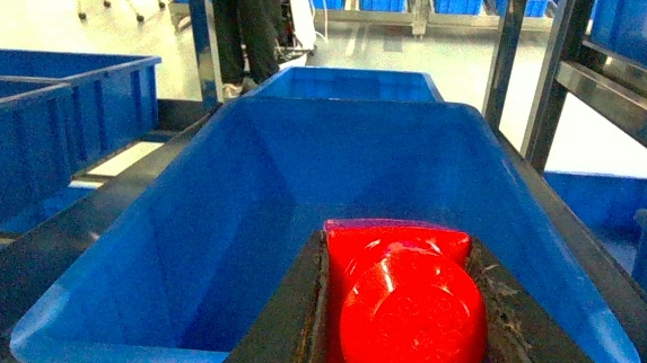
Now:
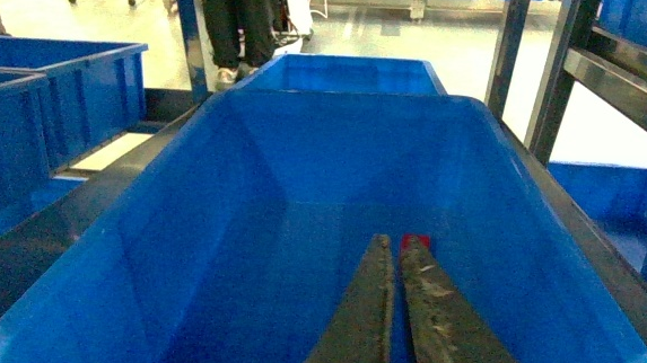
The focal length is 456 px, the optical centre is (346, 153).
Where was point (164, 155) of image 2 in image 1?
[183, 155]
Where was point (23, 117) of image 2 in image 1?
[48, 123]
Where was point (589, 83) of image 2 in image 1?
[581, 95]
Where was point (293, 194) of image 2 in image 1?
[299, 195]
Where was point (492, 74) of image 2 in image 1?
[489, 87]
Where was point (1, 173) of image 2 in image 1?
[28, 174]
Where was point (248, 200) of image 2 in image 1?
[258, 200]
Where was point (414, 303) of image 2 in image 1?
on the gripper
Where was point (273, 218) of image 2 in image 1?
[282, 217]
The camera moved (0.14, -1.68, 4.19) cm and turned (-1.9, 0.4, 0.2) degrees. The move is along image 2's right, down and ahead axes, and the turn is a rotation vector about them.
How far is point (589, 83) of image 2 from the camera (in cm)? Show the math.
Match in image 1: (581, 95)
Lens distortion: small
Without the rotation = (581, 95) rotated by (1.9, -0.4, -0.2) degrees = (578, 79)
Shift in x = 578 - 589 = -11 px
Pixels from centre = 578 - 346 = 232 px
Depth = (focal length · move right - pixels from centre · move ahead) / shift = (456 · 0.14 - 232 · 4.19) / (-11) = (63.84 - 972.08) / (-11) = -908.24 / (-11) = 82.6 cm
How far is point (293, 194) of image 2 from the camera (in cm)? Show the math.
Match in image 1: (299, 195)
Lens distortion: small
Without the rotation = (299, 195) rotated by (1.9, -0.4, -0.2) degrees = (296, 180)
Shift in y = 180 - 194 = -14 px
Pixels from centre = 180 - 153 = 27 px
Depth = (focal length · move down - pixels from centre · move ahead) / shift = (456 · (-1.68) - 27 · 4.19) / (-14) = (-766.08 - 113.13) / (-14) = -879.21 / (-14) = 62.8 cm
